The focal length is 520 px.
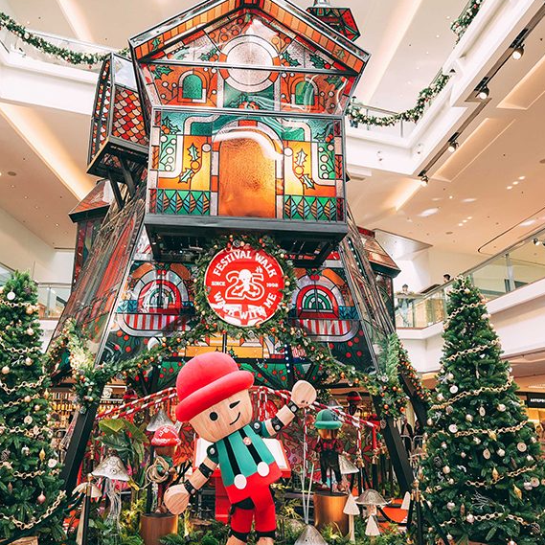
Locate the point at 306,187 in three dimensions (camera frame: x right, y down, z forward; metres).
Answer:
(0.37, -1.00, 6.18)

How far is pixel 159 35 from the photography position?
6377 mm

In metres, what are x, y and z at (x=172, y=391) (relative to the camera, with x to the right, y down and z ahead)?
(-1.17, 1.39, 5.97)

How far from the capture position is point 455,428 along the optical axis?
4.99 metres

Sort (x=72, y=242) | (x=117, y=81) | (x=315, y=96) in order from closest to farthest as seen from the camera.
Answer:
(x=315, y=96) < (x=117, y=81) < (x=72, y=242)

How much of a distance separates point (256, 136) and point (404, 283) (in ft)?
55.6

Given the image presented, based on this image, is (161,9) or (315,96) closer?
(315,96)

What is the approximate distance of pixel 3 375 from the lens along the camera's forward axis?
453 centimetres

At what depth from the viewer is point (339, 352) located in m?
6.71

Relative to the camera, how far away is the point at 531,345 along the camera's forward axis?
10.2 meters

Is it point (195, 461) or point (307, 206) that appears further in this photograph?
point (307, 206)

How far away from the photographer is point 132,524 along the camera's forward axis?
20.2 feet

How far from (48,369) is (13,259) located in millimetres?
14292

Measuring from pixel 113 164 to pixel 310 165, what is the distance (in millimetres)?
3282

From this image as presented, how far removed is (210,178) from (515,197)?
1318 cm

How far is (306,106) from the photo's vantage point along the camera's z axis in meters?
6.74

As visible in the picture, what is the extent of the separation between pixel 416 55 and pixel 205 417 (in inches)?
688

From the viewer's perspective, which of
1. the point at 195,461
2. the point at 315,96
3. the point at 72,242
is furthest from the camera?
the point at 72,242

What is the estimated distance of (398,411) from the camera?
644 centimetres

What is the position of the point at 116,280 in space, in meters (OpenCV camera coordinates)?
(-2.07, 0.10, 6.70)

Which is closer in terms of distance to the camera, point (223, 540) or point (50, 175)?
point (223, 540)

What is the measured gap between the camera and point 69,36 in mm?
17844

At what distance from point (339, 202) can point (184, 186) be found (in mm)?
1815
